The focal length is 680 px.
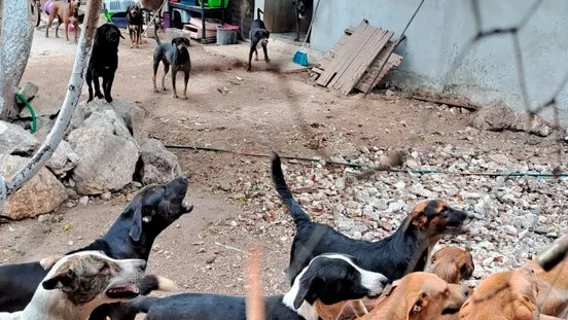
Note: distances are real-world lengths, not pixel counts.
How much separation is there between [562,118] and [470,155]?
161cm

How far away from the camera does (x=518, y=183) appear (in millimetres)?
6333

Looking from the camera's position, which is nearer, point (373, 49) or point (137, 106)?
point (137, 106)

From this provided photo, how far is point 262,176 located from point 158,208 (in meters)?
2.64

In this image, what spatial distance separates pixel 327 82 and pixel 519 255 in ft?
19.4

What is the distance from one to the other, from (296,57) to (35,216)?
664 cm

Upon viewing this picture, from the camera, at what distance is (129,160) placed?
6286 mm

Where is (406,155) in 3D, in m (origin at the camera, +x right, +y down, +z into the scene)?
(1.28, -0.04, 6.97)

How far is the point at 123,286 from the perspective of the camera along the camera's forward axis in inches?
119

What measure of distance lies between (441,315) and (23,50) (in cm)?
553

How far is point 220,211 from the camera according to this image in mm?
5944

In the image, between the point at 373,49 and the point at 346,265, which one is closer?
the point at 346,265

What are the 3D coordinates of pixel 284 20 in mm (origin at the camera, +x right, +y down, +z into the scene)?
(26, -2613, 12915)

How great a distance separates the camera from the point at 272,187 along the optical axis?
6.41 metres

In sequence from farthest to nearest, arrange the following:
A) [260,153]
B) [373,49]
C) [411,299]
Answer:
[373,49], [260,153], [411,299]

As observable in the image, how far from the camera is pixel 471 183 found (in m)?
6.33

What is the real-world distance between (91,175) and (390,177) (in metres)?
2.74

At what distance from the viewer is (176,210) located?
4238 millimetres

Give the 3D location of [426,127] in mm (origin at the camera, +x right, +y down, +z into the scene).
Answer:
(1805, -416, 8477)

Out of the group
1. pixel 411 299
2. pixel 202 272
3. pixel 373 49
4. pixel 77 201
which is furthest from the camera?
pixel 373 49

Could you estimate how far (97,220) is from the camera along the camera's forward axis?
18.6 feet

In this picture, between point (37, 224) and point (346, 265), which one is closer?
point (346, 265)

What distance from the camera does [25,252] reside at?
5.13m
